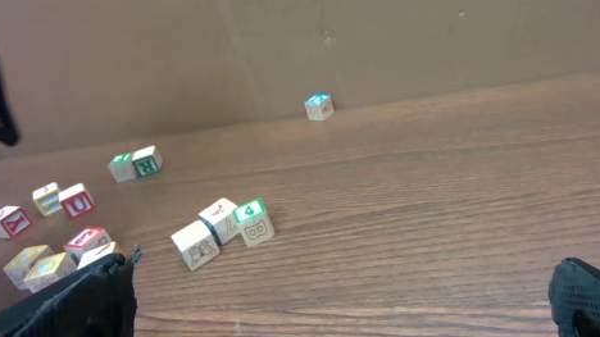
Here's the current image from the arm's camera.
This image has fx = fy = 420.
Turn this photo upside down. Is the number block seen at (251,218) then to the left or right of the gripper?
Right
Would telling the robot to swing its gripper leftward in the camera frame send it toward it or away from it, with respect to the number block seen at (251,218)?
Toward it
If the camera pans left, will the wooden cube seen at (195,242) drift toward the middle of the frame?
Yes
